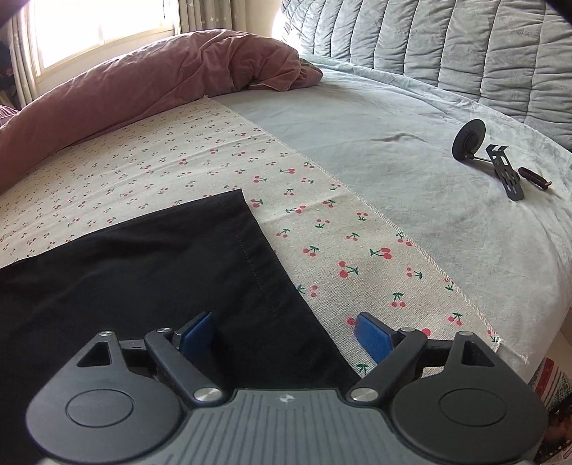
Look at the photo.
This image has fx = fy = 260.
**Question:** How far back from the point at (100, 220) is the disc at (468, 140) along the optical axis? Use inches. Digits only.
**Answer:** 2.8

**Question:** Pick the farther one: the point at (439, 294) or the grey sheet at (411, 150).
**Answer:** grey sheet at (411, 150)

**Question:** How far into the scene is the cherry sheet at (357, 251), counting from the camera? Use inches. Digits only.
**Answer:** 7.7

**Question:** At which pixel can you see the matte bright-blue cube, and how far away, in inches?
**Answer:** Not visible

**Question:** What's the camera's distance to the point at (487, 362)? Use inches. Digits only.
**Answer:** 2.3

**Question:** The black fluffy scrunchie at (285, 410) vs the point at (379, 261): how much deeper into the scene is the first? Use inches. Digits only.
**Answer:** Not found

